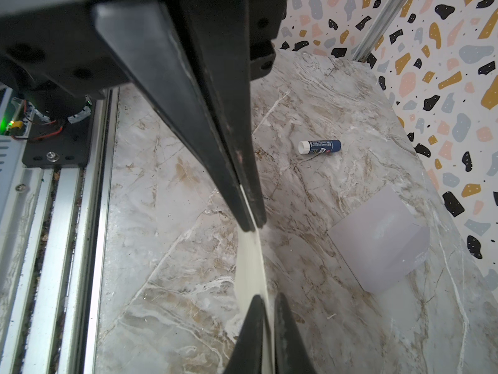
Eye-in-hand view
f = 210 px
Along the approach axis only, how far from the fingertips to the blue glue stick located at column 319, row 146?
14.5 in
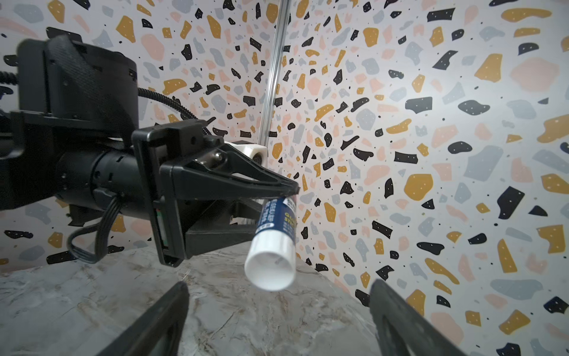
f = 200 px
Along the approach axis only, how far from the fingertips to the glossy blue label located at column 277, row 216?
1.4 in
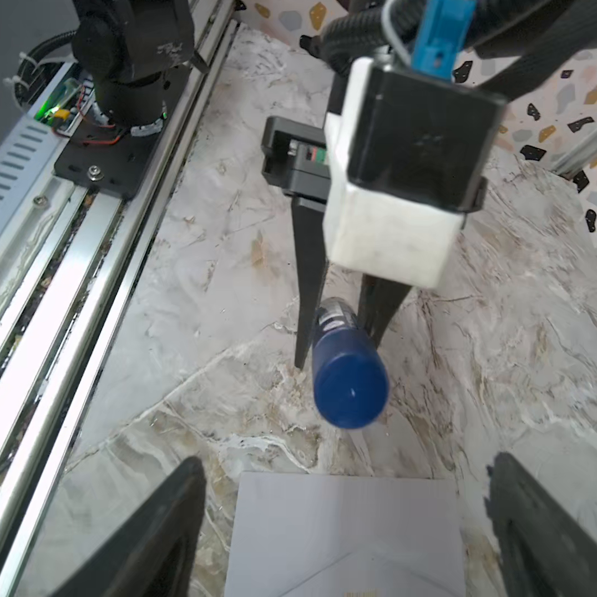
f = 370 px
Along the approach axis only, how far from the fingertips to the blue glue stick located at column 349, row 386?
1.1 in
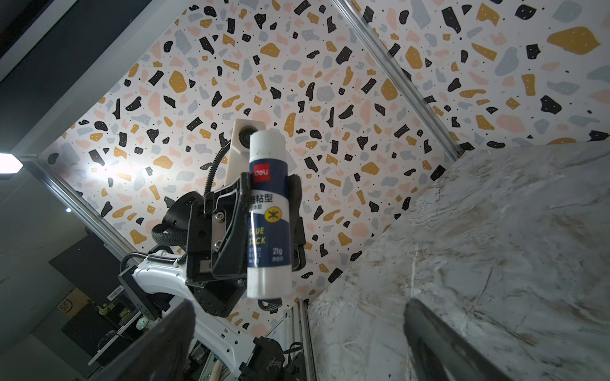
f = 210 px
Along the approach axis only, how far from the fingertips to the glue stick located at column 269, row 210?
1.5 in
